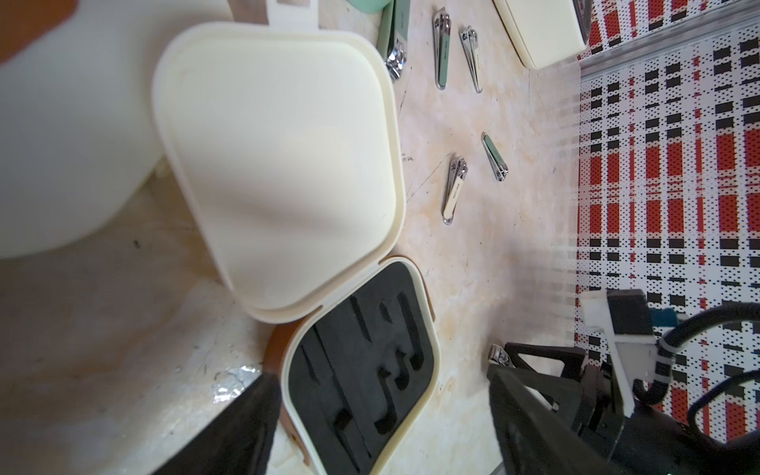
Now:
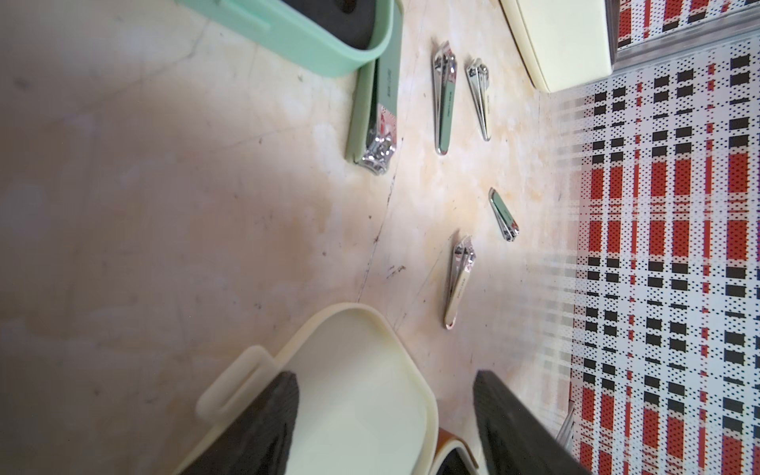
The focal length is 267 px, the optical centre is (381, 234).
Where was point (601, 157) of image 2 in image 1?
[599, 146]
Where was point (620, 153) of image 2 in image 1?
[616, 141]
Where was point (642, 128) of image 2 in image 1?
[636, 117]
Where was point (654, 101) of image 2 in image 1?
[646, 92]
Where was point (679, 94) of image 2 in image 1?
[668, 85]
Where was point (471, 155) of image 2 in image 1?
[465, 99]
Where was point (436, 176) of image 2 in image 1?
[436, 103]
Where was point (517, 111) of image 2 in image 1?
[507, 79]
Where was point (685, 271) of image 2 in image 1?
[682, 245]
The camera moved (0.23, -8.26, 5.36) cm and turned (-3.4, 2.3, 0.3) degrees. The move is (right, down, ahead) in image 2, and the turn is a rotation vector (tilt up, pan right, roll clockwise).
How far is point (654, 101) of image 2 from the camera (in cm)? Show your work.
In image 1: (646, 92)
Lens distortion: small, but non-square pixels can throw off triangulation
Estimated depth: about 57.6 cm
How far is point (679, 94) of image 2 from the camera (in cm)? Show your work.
In image 1: (668, 85)
Lens distortion: small, but non-square pixels can throw off triangulation
Estimated depth: about 55.1 cm
